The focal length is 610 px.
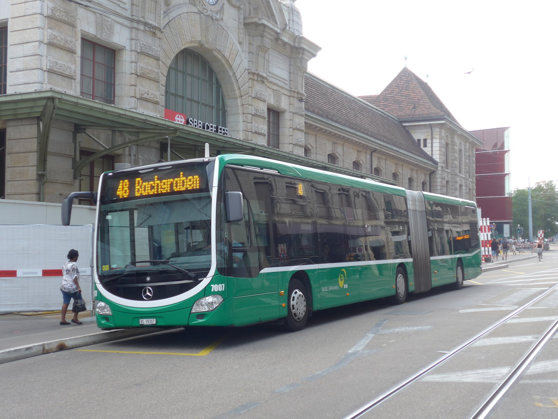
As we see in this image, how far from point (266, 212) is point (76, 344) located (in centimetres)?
375

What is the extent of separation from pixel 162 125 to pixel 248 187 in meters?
5.72

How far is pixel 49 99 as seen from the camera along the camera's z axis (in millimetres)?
12695

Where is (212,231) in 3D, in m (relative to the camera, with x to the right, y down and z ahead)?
(-1.00, 0.33, 9.22)

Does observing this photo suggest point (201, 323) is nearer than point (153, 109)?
Yes

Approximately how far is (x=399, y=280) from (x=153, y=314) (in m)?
8.34

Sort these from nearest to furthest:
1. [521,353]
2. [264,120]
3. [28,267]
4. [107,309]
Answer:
[521,353] → [107,309] → [28,267] → [264,120]

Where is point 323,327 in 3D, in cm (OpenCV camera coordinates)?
(85, 225, 1173)

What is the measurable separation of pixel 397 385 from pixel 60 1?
13.4 meters

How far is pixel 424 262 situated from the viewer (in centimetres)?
1772

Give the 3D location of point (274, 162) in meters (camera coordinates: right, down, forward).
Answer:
(-0.09, -0.84, 11.01)

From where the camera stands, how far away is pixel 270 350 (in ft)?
29.9

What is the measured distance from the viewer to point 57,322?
1229cm

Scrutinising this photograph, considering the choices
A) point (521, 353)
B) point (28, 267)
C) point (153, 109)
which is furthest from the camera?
point (153, 109)

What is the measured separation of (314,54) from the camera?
26797 mm

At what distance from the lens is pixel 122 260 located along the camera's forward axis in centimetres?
975

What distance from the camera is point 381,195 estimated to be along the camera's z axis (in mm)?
15492

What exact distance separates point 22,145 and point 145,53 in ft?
15.7

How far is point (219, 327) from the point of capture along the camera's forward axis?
11523mm

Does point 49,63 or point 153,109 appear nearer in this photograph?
point 49,63

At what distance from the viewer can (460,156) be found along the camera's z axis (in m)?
54.7

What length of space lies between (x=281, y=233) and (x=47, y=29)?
880 cm

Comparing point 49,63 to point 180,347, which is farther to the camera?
point 49,63
